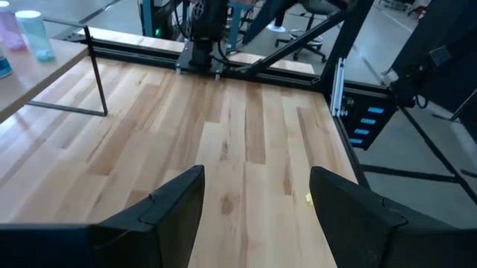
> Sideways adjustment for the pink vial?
13.3 inches to the left.
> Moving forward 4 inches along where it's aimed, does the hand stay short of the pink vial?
Yes.
